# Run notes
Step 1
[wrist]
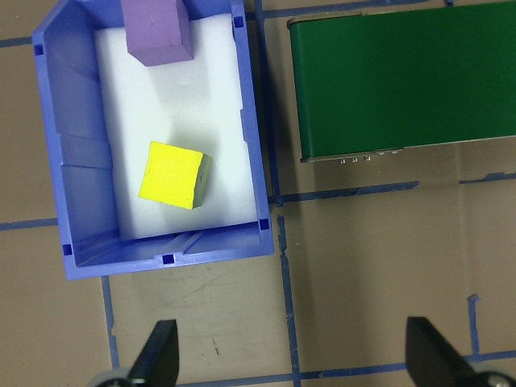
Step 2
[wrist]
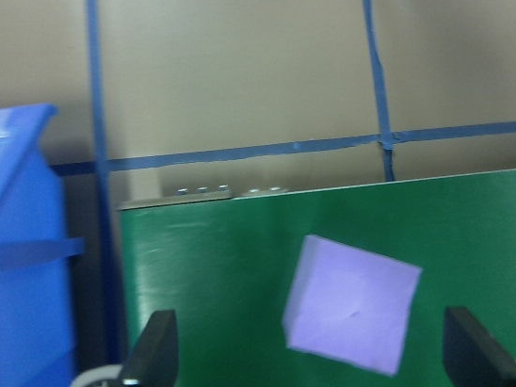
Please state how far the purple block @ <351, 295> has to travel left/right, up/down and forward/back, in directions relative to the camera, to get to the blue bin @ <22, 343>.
Left by 20.1 cm, then down by 1.9 cm, then back by 3.0 cm
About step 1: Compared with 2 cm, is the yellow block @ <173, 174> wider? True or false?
True
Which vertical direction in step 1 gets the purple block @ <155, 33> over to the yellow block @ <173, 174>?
Down
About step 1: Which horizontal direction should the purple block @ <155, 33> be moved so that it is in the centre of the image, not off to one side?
Right
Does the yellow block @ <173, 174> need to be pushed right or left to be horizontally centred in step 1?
Right
